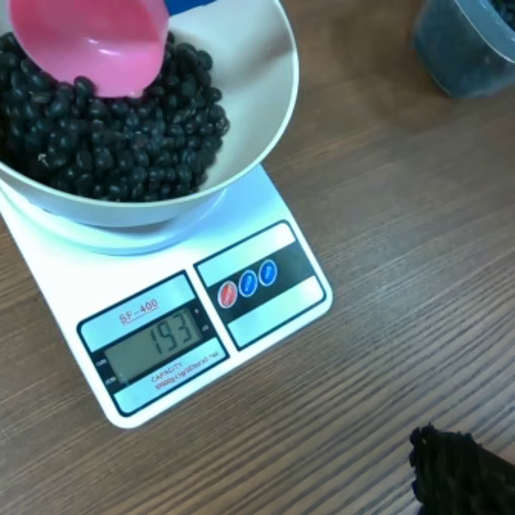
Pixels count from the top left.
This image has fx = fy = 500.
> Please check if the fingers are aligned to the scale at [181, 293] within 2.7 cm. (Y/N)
N.
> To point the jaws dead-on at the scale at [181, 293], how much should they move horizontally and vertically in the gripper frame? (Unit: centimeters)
left: 0.9, down: 5.8
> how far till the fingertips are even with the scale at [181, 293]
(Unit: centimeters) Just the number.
17.3
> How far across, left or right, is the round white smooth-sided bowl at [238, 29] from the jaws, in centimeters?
right: 2.2
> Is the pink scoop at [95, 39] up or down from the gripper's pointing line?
up
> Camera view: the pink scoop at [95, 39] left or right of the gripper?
left
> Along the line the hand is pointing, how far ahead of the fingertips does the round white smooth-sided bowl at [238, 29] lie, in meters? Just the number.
0.230
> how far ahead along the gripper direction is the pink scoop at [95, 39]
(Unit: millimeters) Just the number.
196
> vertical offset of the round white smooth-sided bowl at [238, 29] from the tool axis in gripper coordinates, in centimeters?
up: 7.4
